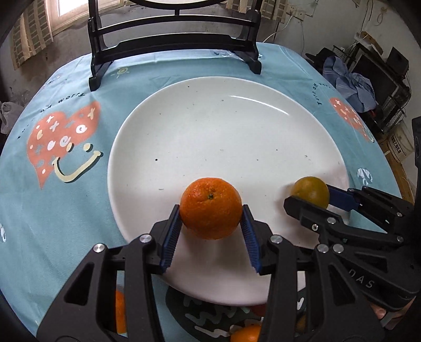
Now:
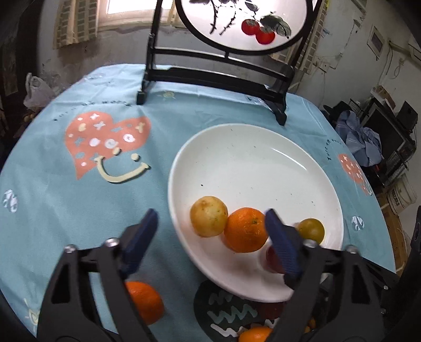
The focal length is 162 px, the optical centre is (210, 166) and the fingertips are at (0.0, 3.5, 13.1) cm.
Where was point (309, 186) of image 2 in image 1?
[300, 136]
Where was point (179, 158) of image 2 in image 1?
[120, 134]
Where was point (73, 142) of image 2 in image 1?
[34, 153]
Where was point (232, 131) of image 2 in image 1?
[190, 88]
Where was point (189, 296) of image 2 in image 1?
[161, 299]
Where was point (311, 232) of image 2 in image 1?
[311, 195]
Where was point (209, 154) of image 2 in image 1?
[163, 120]
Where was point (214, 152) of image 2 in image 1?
[169, 117]
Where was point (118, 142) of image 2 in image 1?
[71, 137]
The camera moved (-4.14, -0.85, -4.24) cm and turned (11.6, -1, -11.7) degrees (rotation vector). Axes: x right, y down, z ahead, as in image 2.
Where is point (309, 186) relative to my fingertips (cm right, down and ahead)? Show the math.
Match in image 1: (300, 136)
Lens distortion: too large to triangulate
Depth by eye ≈ 23.9 cm
Right of the camera ≈ 17.0 cm
Down from the camera ≈ 3.4 cm
Offset = (right, down, depth) - fingertips = (17.0, 3.4, 23.9) - (0.0, 3.5, 13.1) = (17.0, -0.1, 10.8) cm
If I closed now, would that point be between the fingertips? no
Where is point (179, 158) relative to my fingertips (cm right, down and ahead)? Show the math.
Match in image 1: (120, 134)
Lens distortion: too large to triangulate
Depth by eye ≈ 18.1 cm
Right of the camera = (x - centre x) * depth / focal length = (179 - 210) * 18.1 / 162 = -3.5 cm
Down from the camera = (y - centre y) * depth / focal length = (158 - 166) * 18.1 / 162 = -0.9 cm
Offset = (right, down, depth) - fingertips = (-3.5, -0.9, 18.1) - (0.0, 3.5, 13.1) = (-3.5, -4.4, 5.0) cm
If I closed now, would that point be between the fingertips? no
